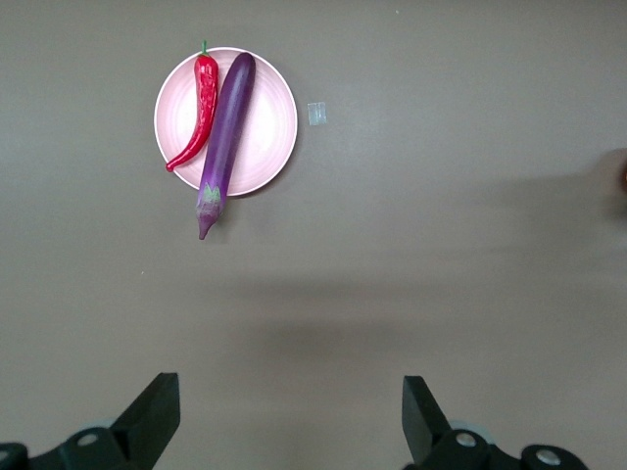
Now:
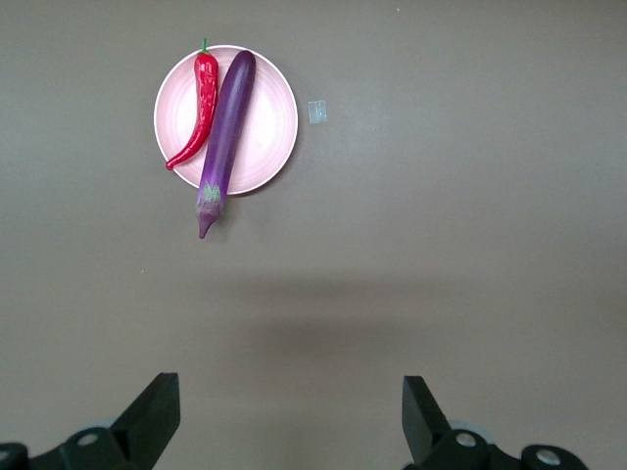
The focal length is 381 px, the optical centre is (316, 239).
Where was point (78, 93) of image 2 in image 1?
[79, 95]
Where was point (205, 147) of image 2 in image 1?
[205, 148]
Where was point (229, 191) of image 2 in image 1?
[229, 192]
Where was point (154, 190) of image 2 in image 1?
[154, 191]
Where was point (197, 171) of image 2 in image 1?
[197, 173]
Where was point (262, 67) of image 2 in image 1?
[261, 69]
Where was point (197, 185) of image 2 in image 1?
[197, 186]
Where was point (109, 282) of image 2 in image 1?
[109, 283]
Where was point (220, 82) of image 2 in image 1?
[220, 84]
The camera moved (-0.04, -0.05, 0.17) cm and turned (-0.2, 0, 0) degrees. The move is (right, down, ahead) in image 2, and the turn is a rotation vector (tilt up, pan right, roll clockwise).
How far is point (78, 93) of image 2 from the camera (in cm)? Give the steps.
In image 1: (79, 95)
Lens distortion: small
With the camera's turn undone = (79, 95) rotated by (0.2, 0, 0) degrees = (79, 93)
Parallax in x = 79 - 78 = 1 px, too small to triangulate
Depth by eye ~ 54.7 cm
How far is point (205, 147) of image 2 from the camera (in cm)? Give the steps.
In image 1: (205, 148)
Lens distortion: small
With the camera's turn undone = (205, 148) rotated by (0.2, 0, 0) degrees = (205, 147)
Parallax in x = 205 - 205 = 0 px, too small to triangulate
Depth by eye ~ 53.3 cm
